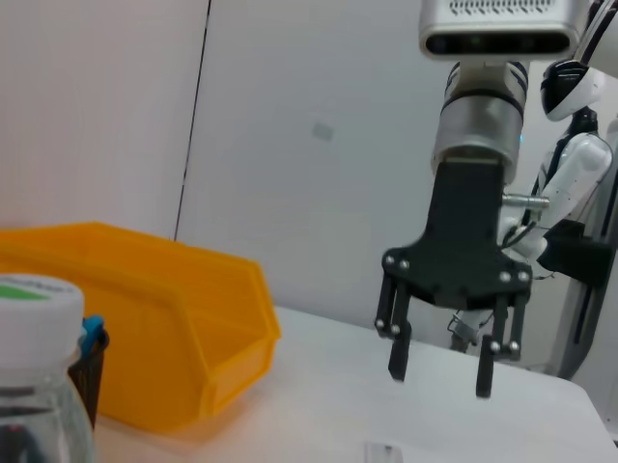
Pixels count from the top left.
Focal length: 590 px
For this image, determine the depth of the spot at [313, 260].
33.6 in
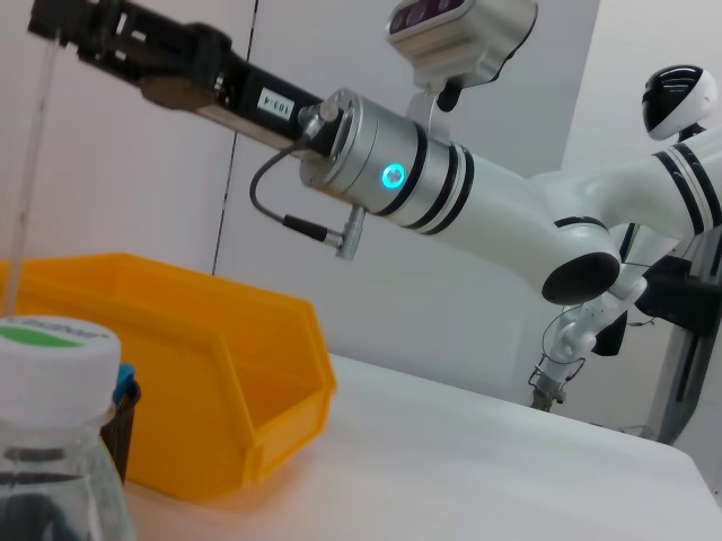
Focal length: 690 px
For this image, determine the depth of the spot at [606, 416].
95.9 in
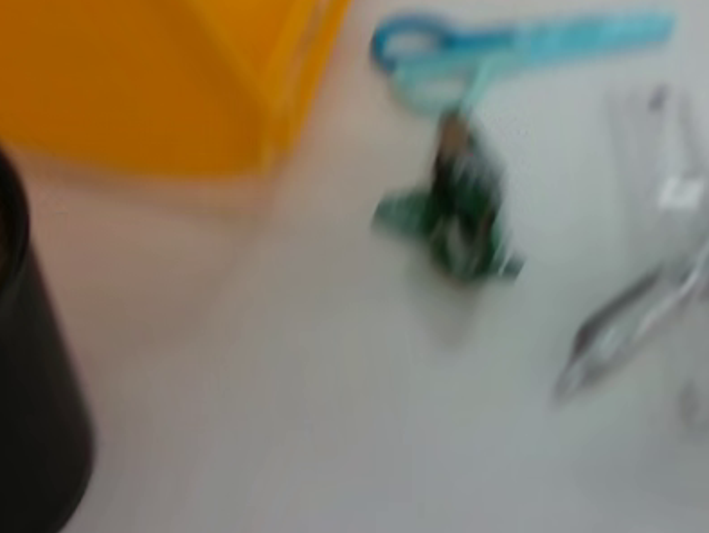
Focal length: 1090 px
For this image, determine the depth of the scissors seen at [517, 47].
16.3 in
